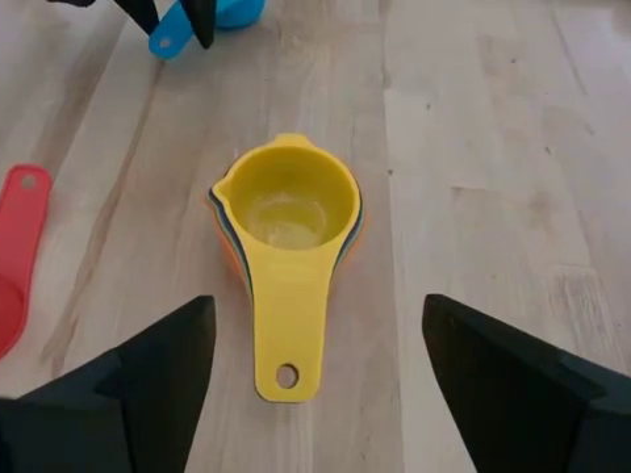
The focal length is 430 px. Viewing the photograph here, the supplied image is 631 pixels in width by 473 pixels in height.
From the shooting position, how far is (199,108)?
0.325 meters

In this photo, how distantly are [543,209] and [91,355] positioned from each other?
31.8 cm

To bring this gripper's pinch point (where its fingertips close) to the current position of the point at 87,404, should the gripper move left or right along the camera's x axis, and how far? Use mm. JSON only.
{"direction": "left", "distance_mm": 30}

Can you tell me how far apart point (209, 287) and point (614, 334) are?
0.834 ft

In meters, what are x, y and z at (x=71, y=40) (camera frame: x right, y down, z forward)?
(-0.208, -0.168, 0.343)

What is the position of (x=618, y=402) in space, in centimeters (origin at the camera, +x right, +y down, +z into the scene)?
(4.0, 2.2, 6.0)

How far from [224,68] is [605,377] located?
34.7 centimetres

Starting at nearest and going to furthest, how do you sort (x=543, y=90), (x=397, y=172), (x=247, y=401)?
(x=247, y=401) → (x=397, y=172) → (x=543, y=90)

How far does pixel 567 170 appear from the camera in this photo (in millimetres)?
349

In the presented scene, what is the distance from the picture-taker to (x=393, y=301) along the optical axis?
268 mm

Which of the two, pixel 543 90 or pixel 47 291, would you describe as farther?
pixel 543 90

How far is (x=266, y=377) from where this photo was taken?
0.602ft

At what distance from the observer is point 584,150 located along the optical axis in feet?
1.193

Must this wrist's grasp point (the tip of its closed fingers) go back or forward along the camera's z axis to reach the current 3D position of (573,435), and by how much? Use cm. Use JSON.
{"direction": "back", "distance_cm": 4.7}

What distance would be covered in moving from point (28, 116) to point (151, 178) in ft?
0.367

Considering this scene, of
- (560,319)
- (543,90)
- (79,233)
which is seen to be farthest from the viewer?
(543,90)

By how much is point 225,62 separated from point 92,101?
11.3 centimetres

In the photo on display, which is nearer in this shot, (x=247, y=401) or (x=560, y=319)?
(x=247, y=401)

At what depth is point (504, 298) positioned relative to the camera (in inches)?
11.11

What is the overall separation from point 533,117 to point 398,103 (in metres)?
0.115

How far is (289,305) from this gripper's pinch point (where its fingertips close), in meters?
0.087

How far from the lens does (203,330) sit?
0.090m

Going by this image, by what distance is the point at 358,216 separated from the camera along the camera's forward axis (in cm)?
22.3

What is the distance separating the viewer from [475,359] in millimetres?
85

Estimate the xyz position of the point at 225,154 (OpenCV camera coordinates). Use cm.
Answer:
(-6.6, -6.0, 30.6)

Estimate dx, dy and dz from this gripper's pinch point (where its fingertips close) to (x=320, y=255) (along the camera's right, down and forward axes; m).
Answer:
(0.001, -0.010, 0.096)

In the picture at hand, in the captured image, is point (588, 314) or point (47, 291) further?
point (588, 314)
